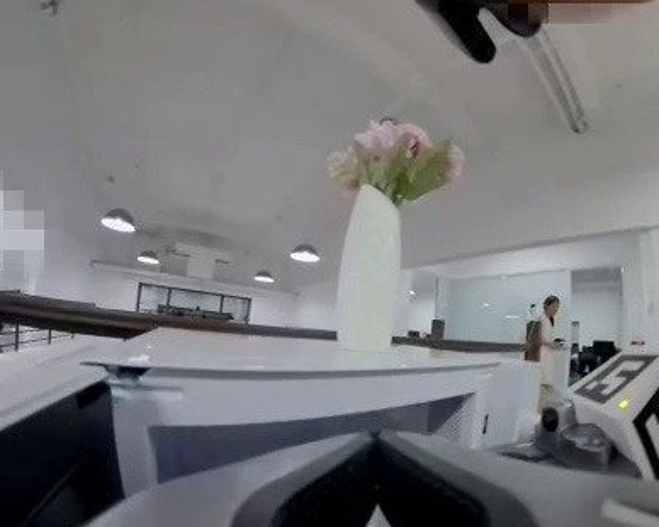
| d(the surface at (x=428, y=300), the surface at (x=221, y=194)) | 16 feet |
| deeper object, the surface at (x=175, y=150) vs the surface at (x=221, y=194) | the surface at (x=221, y=194) |
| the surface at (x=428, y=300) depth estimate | 17 feet |
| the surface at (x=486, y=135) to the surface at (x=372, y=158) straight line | 12 feet |
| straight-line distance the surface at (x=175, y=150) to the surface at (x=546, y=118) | 16 feet |
